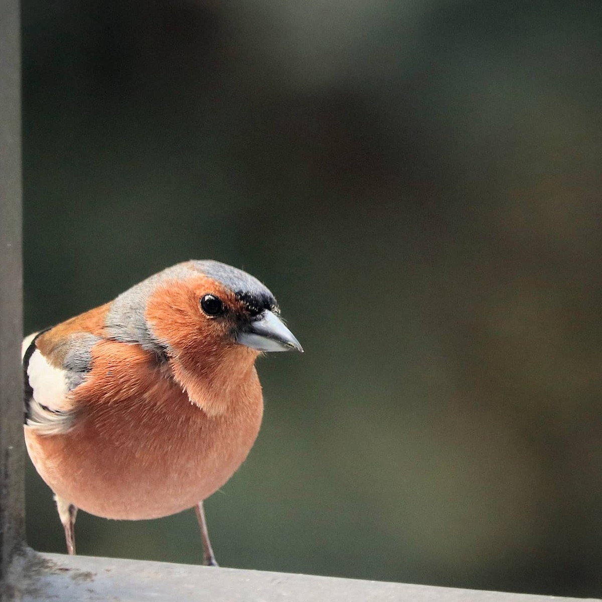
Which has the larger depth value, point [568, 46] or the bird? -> point [568, 46]
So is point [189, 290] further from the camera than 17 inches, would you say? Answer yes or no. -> no
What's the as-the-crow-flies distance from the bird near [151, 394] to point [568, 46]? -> 7.3 inches
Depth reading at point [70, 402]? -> 10.5 inches
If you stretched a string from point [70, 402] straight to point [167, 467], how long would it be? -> 1.1 inches
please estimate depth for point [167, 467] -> 10.3 inches
